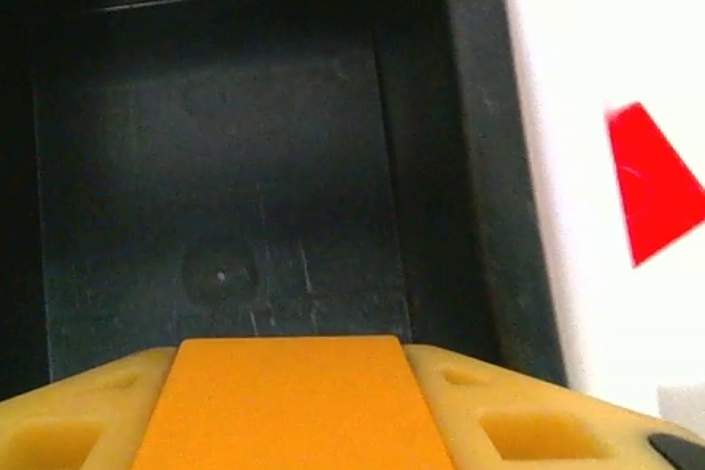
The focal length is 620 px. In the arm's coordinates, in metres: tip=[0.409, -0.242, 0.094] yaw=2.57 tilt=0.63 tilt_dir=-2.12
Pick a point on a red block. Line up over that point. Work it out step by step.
Red block: pixel (666, 202)
Going straight down, the gripper lands at: (290, 374)
Error right in the image ≈ 0.086 m
Error up in the image ≈ 0.028 m
Image right, in the arm's axes = (cos(yaw), sin(yaw)) = (cos(2.57), sin(2.57)) = (-0.841, 0.541)
Image up, in the arm's axes = (-sin(yaw), cos(yaw)) = (-0.541, -0.841)
Move = error right × image right + error up × image up = 0.086 × (-0.841, 0.541) + 0.028 × (-0.541, -0.841) = (-0.087, 0.023) m
Target = tip + move = (0.409, -0.242) + (-0.087, 0.023) = (0.322, -0.219) m
Length of the move = √((-0.087)² + 0.023²) = 0.090 m
Already lined up (within 0.02 m)? 0.090 ≥ 0.02, so no
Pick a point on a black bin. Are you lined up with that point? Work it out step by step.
Black bin: pixel (143, 67)
Going straight down, the gripper lands at: (290, 374)
Error right in the image ≈ -0.042 m
Error up in the image ≈ 0.072 m
Image right, in the arm's axes = (cos(yaw), sin(yaw)) = (cos(2.57), sin(2.57)) = (-0.841, 0.541)
Image up, in the arm's axes = (-sin(yaw), cos(yaw)) = (-0.541, -0.841)
Move = error right × image right + error up × image up = -0.042 × (-0.841, 0.541) + 0.072 × (-0.541, -0.841) = (-0.004, -0.083) m
Target = tip + move = (0.409, -0.242) + (-0.004, -0.083) = (0.405, -0.325) m
Length of the move = √((-0.004)² + (-0.083)²) = 0.083 m
Lined up (within 0.02 m)? 0.083 ≥ 0.02, so no
